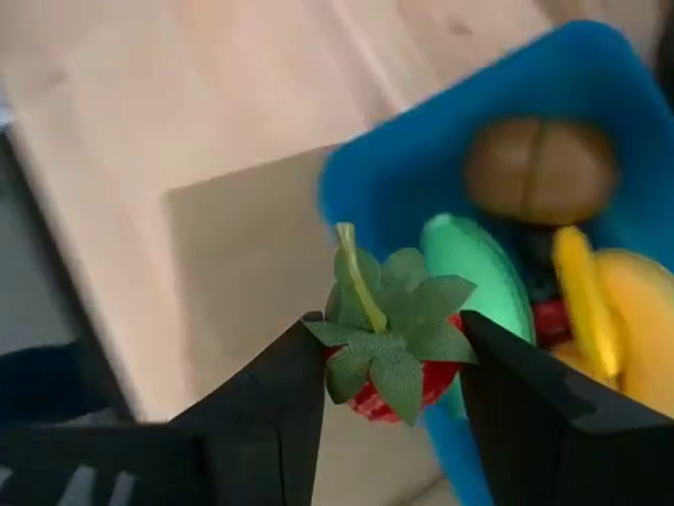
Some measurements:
Can you measure the red strawberry at (395, 359) to the point at (325, 241)?
17cm
Can you measure the point at (209, 368) to the point at (563, 392)?
24cm
Can you measure the point at (110, 284) to the point at (264, 176)?
13cm
